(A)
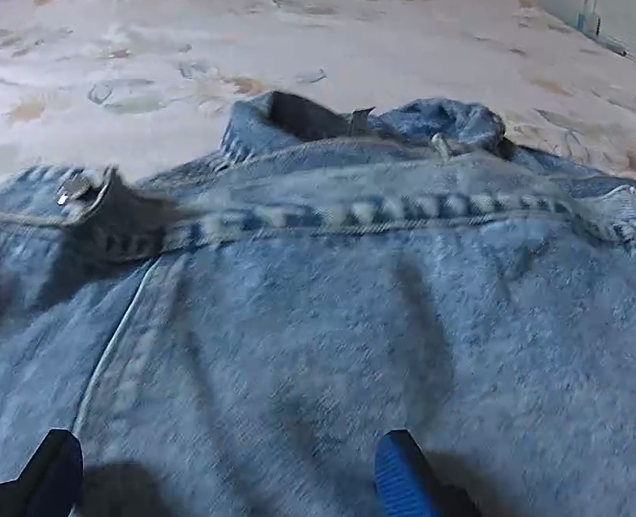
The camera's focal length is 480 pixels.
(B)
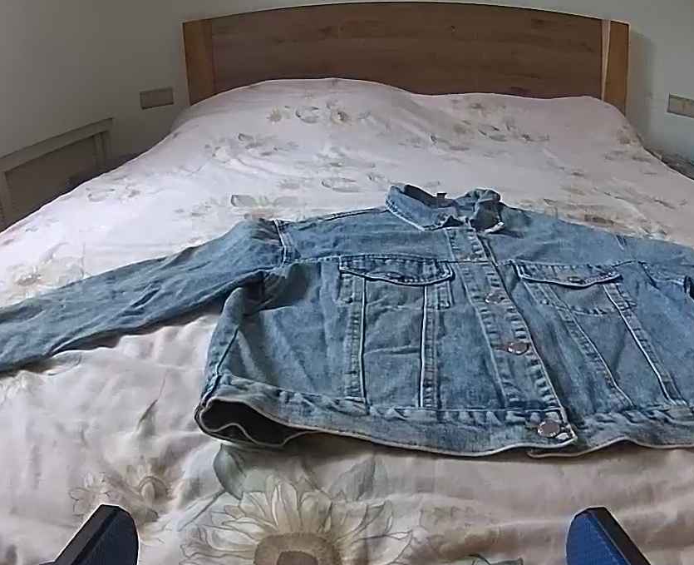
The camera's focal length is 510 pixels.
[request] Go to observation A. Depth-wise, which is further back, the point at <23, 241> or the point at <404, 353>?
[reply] The point at <23, 241>.
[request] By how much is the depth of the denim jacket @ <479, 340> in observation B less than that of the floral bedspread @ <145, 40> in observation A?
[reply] 14.8 centimeters.
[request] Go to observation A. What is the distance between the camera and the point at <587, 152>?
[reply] Around 35.0 centimeters.
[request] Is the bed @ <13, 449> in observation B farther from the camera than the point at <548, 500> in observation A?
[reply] Yep.
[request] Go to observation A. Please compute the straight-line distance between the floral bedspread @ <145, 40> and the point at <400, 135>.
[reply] Around 45.7 centimeters.
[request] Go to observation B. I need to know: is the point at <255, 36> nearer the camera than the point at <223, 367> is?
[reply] Nope.
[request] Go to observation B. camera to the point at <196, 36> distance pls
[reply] Around 196.0 centimeters.
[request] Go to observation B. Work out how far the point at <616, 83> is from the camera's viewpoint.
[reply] Around 184.5 centimeters.
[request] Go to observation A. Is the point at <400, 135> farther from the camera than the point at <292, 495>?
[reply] Yep.
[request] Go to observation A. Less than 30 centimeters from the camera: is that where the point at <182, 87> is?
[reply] Nope.
